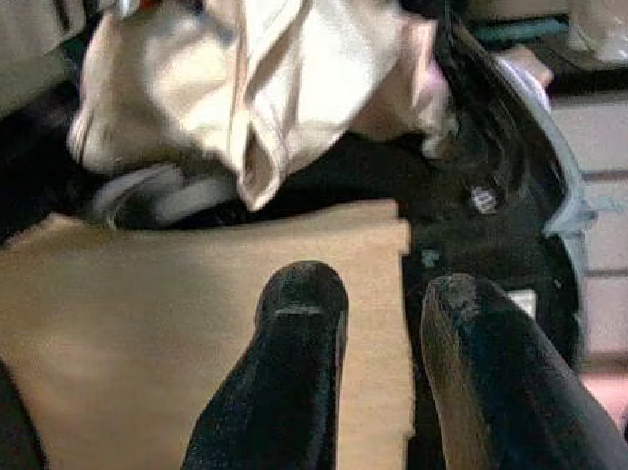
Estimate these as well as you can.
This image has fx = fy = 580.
Query: Of pixel (519, 346) and pixel (255, 196), which one is farther from the camera?
Result: Pixel (255, 196)
Query: Give me the range from the camera to pixel (12, 303). Use centimeters.
Result: 45.0 centimeters
Query: Need depth of the white garment @ (283, 59) from the camera. Use centimeters.
Result: 40.2 centimeters
